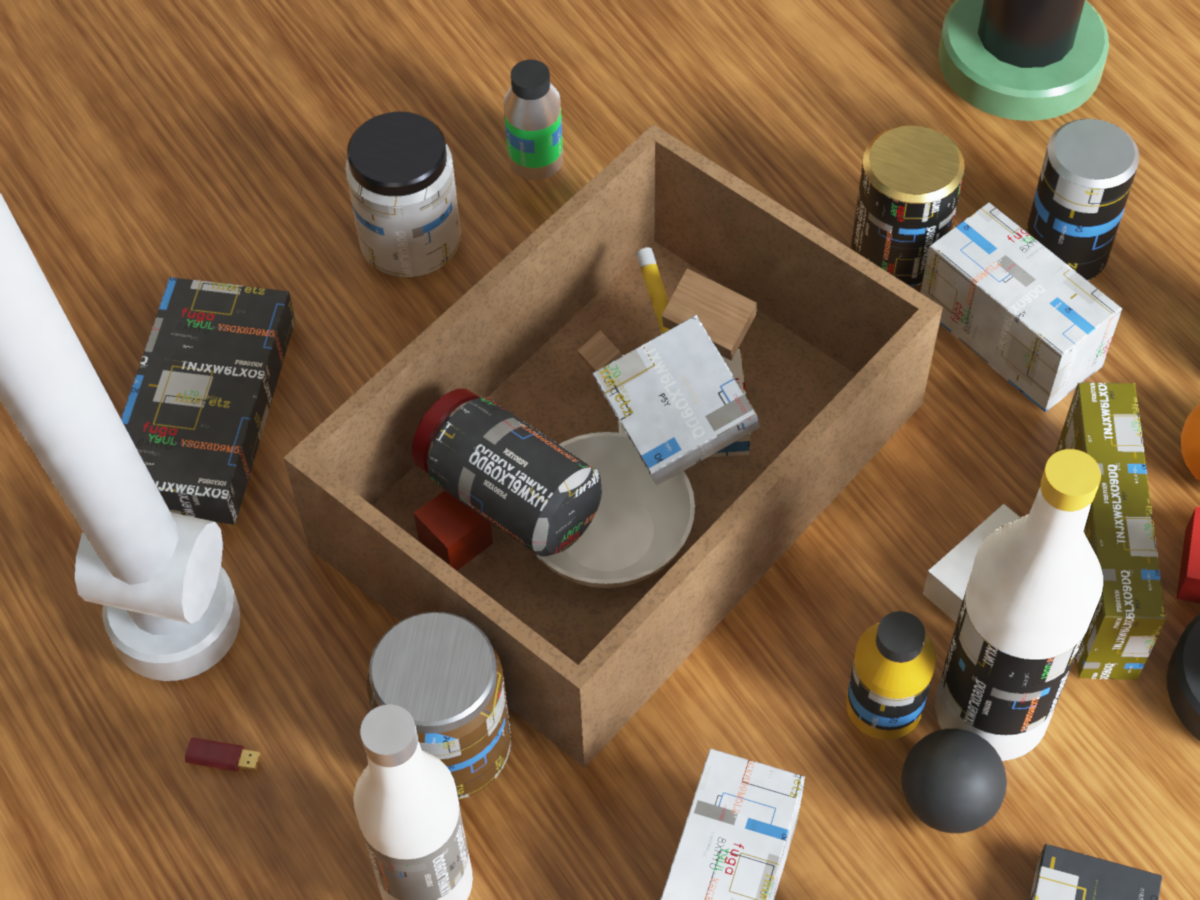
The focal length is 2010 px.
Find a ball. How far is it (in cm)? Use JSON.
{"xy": [954, 780], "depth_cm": 125.5}
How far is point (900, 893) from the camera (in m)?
1.282
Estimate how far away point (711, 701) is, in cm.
135.7
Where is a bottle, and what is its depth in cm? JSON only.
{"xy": [409, 813], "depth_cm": 114.5}
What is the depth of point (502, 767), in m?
1.325
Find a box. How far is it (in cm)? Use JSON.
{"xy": [207, 392], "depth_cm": 145.4}
